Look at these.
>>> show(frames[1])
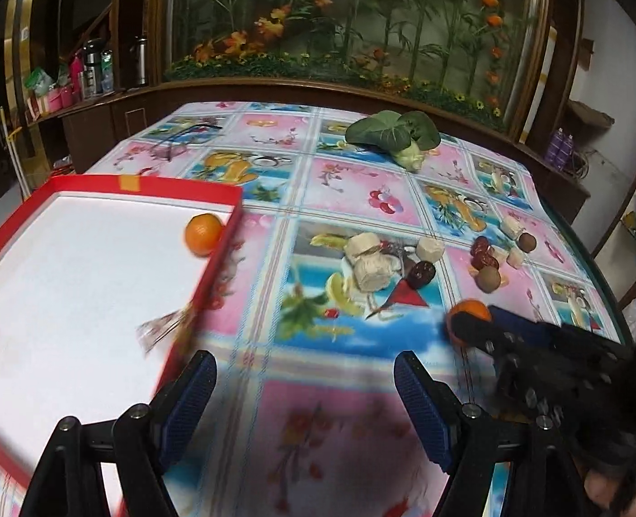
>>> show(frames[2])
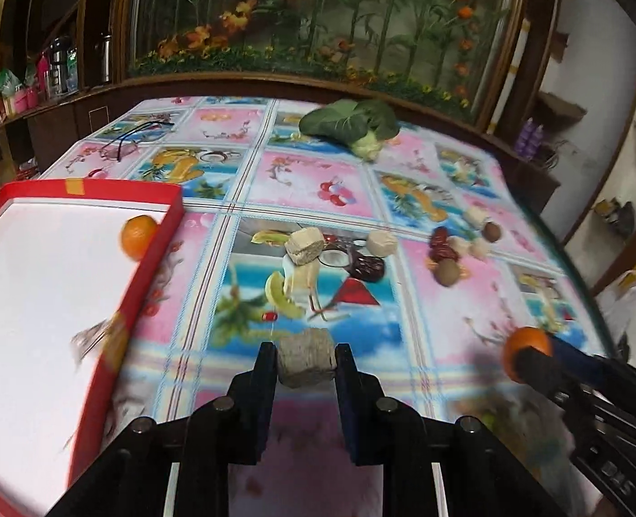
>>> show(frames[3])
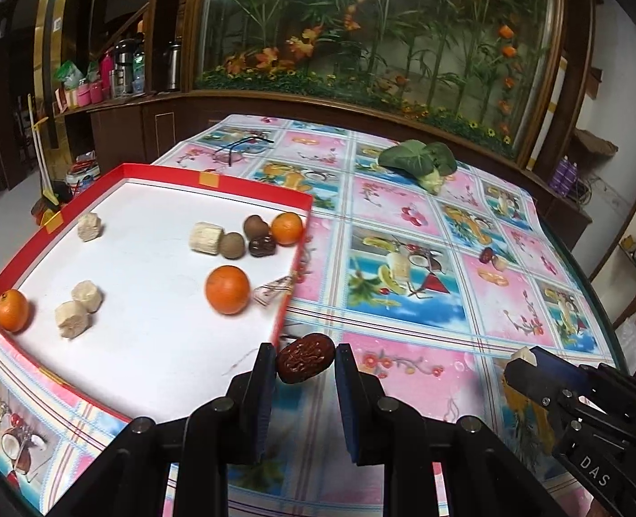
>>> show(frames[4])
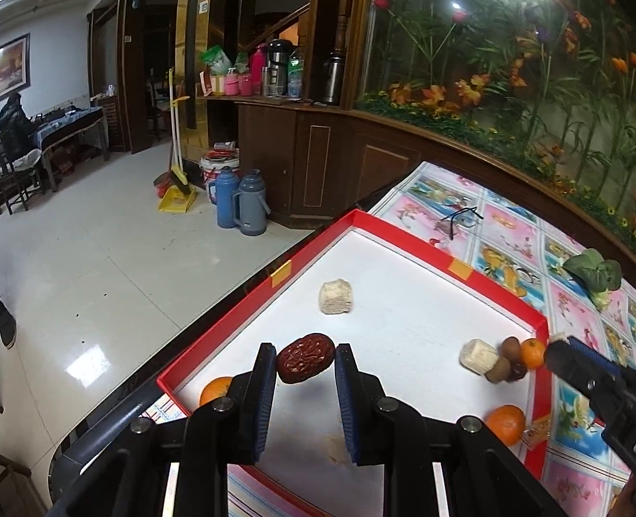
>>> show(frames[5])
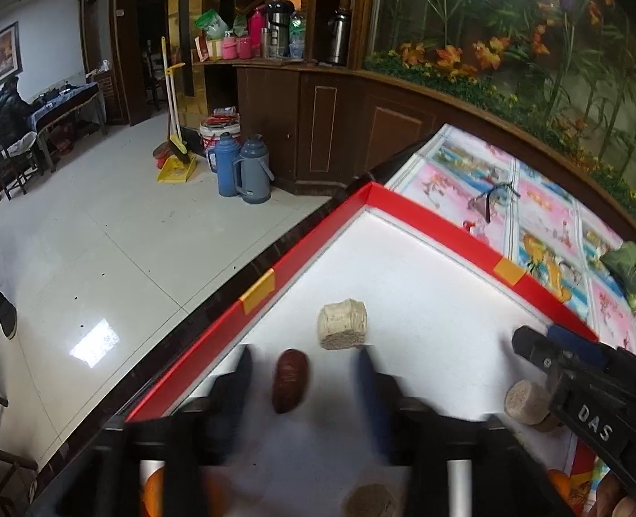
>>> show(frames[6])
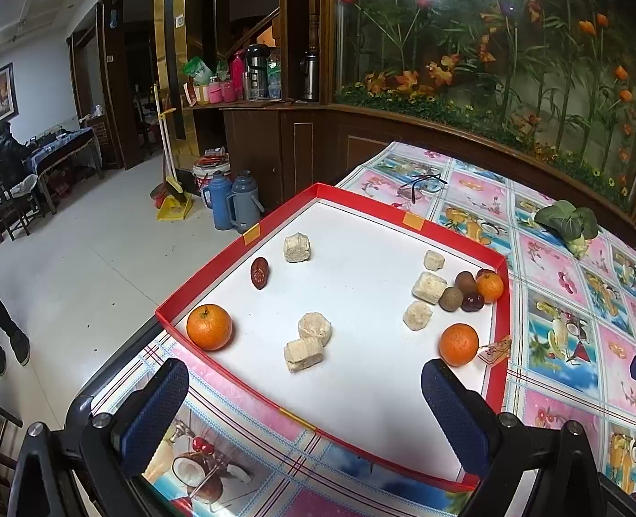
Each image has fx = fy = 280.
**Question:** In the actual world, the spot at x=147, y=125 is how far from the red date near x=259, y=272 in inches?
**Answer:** about 155.0 inches

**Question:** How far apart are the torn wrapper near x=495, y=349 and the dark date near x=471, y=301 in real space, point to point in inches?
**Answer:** about 2.4 inches

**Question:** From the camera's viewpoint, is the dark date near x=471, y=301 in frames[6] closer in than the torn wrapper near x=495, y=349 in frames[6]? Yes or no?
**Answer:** no

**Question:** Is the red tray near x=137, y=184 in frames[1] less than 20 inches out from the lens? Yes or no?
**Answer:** yes

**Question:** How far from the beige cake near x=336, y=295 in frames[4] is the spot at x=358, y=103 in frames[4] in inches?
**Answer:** about 52.6 inches

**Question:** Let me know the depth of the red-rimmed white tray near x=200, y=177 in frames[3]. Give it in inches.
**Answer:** about 11.6 inches

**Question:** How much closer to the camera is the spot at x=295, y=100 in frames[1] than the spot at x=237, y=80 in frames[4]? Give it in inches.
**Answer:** 12.5 inches

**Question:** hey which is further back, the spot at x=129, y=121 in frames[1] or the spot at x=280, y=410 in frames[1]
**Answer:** the spot at x=129, y=121 in frames[1]

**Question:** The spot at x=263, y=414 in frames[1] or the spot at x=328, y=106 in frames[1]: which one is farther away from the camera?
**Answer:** the spot at x=328, y=106 in frames[1]

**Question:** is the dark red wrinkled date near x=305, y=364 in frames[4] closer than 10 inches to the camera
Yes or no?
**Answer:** yes

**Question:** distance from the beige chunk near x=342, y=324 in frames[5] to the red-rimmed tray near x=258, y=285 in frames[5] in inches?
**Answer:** about 1.8 inches

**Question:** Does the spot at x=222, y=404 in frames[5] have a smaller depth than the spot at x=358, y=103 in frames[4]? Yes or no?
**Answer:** yes

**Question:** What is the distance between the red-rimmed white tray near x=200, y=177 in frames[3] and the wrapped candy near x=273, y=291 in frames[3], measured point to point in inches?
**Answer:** about 7.5 inches

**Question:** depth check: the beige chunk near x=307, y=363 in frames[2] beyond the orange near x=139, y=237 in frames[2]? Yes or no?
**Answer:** no

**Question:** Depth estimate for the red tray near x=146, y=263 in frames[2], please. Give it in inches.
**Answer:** about 5.8 inches

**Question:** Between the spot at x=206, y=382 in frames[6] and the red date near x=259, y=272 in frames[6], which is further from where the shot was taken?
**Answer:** the red date near x=259, y=272 in frames[6]

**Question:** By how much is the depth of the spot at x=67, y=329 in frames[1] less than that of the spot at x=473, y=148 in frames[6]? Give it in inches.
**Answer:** 36.0 inches

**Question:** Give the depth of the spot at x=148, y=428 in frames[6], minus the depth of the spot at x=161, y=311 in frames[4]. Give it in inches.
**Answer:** -40.7 inches

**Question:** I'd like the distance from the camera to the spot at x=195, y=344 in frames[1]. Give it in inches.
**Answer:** about 5.8 inches

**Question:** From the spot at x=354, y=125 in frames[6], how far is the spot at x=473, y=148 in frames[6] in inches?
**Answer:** about 23.2 inches

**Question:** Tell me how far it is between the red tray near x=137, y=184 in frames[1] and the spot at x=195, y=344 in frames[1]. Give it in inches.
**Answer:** about 6.9 inches

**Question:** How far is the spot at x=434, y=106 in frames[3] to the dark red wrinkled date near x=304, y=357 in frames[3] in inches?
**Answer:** about 55.6 inches

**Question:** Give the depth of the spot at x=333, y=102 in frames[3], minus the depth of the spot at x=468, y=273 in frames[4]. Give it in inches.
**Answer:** 34.0 inches

